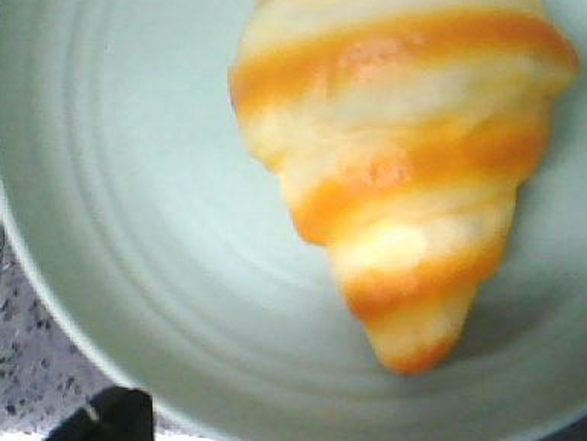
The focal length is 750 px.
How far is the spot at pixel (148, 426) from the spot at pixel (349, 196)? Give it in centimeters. 7.3 cm
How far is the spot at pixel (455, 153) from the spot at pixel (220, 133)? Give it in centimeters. 7.6 cm
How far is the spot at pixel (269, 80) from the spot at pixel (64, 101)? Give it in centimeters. 6.9 cm
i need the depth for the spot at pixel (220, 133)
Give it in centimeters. 21.4 cm
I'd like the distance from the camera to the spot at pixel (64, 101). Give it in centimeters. 21.4 cm
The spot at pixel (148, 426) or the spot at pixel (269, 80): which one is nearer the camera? the spot at pixel (148, 426)
